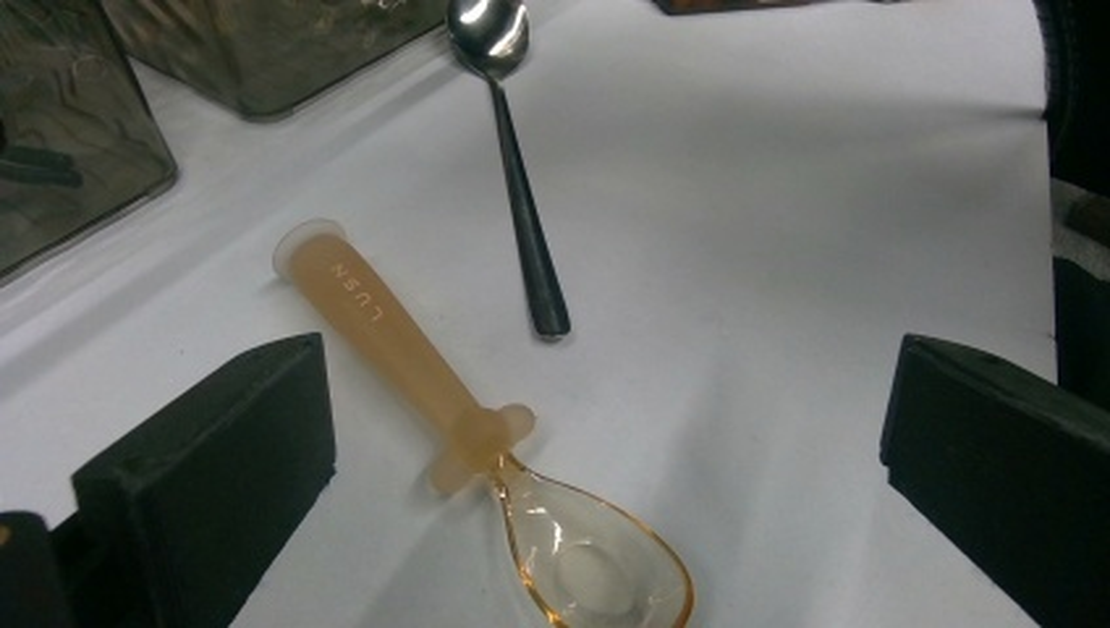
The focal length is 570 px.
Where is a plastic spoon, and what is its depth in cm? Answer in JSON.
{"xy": [603, 574], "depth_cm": 12.4}
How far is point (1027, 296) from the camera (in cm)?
19.6
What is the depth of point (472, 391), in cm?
14.8
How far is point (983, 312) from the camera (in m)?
0.189
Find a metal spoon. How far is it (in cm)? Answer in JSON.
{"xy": [483, 32], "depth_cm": 23.3}
